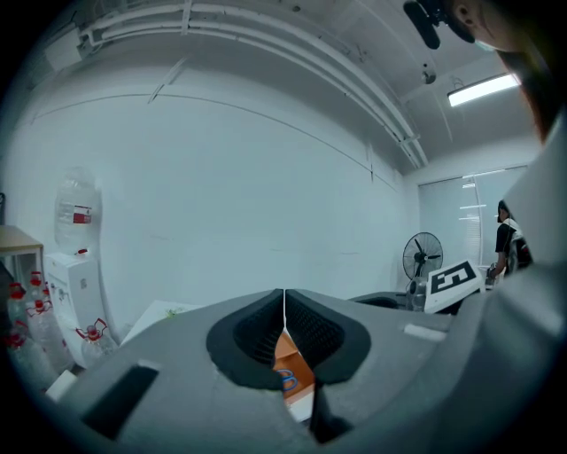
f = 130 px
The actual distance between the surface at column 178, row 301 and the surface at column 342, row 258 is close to 1.4 m.
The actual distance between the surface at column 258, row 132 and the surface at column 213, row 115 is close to 0.4 m.
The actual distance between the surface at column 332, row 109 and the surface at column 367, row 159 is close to 0.8 m.
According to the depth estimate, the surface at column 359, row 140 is 1.6 m from the camera.
